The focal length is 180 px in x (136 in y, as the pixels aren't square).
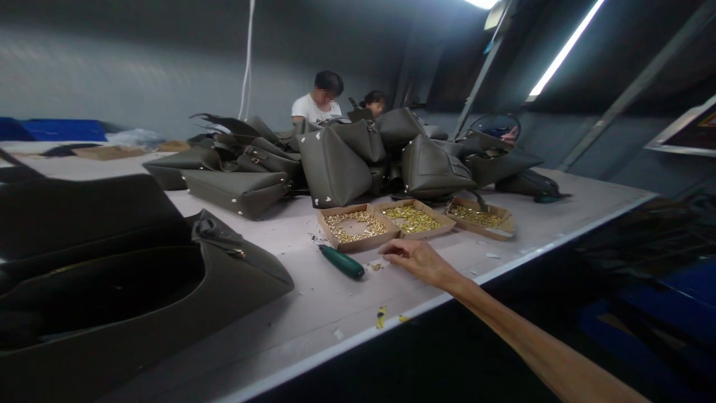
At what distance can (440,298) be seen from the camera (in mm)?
279

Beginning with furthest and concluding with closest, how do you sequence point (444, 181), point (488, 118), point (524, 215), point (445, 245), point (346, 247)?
point (488, 118)
point (524, 215)
point (444, 181)
point (445, 245)
point (346, 247)

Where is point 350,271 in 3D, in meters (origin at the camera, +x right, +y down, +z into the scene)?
(0.001, 0.158, 0.303)

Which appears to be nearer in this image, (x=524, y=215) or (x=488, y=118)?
(x=524, y=215)

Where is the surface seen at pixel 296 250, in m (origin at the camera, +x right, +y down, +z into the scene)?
(-0.109, 0.132, 0.360)

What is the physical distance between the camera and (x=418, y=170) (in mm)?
529

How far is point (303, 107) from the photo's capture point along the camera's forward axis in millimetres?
1420

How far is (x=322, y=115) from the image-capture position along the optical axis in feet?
4.990

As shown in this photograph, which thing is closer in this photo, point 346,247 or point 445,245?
point 346,247

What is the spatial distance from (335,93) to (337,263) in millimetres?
1644

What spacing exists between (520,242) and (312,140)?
24.74 inches

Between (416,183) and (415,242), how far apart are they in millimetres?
296

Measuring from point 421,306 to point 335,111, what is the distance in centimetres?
181.9

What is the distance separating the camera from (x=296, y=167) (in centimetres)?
57.8

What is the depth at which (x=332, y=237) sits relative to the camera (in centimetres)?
39.4

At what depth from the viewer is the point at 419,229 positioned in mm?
436

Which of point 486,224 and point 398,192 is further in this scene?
point 398,192

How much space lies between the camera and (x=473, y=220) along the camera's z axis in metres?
0.507

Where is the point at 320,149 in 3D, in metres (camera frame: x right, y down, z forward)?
(-0.079, -0.185, 0.470)

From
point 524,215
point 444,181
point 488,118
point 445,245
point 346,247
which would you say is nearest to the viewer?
point 346,247

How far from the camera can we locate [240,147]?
1.844 feet

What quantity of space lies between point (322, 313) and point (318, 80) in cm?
175.3

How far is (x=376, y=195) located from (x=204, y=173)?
1.651 feet
